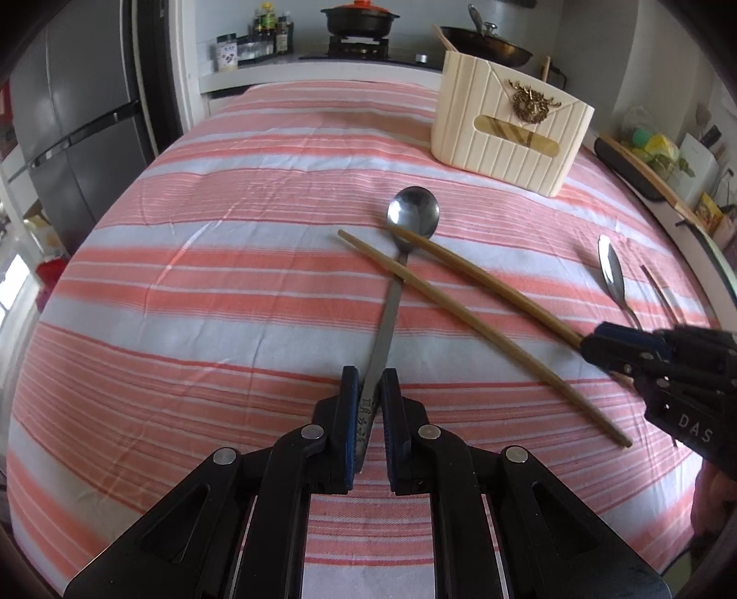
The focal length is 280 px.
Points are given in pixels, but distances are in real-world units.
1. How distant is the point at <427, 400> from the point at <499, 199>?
~20.3 cm
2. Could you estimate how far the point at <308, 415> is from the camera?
~11.3 cm
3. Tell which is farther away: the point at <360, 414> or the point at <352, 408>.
the point at <360, 414>
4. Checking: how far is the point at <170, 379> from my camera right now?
~11.3 cm
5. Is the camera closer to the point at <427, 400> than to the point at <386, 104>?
yes
